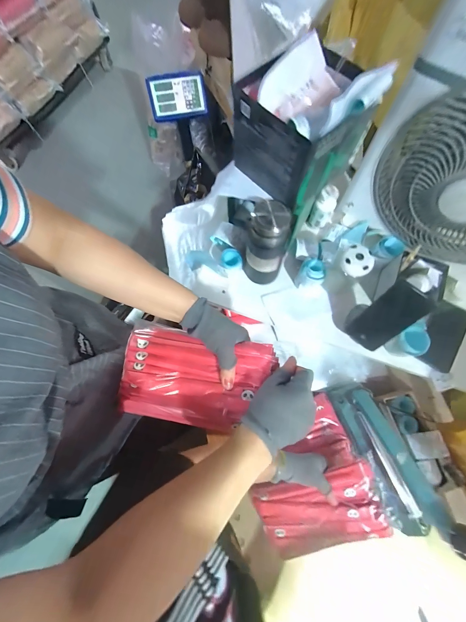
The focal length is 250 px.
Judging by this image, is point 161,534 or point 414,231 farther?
point 414,231

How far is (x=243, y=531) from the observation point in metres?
0.578

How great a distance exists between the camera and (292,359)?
375 millimetres

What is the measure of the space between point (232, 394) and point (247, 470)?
0.333 feet

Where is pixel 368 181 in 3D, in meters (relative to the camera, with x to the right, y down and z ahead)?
(0.292, -0.279, 0.549)

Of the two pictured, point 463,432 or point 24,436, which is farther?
point 463,432

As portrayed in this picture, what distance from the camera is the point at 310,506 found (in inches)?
20.05

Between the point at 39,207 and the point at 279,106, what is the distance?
1.283 ft

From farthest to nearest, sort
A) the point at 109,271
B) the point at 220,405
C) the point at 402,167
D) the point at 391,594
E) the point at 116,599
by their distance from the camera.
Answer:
the point at 391,594 > the point at 402,167 > the point at 220,405 > the point at 109,271 > the point at 116,599

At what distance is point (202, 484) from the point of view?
259mm

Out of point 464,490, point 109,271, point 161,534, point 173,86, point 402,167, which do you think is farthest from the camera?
point 173,86

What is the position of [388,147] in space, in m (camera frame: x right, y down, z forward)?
(0.286, -0.302, 0.469)

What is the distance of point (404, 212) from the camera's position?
1.742 feet

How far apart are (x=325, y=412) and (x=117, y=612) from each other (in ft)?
1.710

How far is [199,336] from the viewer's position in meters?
0.375

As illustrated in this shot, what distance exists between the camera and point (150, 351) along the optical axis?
40.7cm

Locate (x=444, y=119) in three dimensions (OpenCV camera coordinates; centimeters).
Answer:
(31.8, -28.7, 38.2)

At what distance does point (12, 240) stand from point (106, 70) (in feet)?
7.396

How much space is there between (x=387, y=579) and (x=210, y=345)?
76.1cm

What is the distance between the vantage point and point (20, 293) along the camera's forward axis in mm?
211

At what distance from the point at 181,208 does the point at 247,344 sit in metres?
0.890

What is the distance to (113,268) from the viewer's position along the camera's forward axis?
1.083ft

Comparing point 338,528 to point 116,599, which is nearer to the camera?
point 116,599
